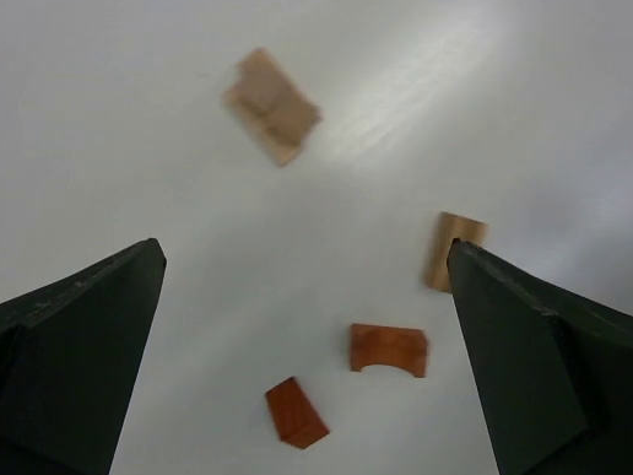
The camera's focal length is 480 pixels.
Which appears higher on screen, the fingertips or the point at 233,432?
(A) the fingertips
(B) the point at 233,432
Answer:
A
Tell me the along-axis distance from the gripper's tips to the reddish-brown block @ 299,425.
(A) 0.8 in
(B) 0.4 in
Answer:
A
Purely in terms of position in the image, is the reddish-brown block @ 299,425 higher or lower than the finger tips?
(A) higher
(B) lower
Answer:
B
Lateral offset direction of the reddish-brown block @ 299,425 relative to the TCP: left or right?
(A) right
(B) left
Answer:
B
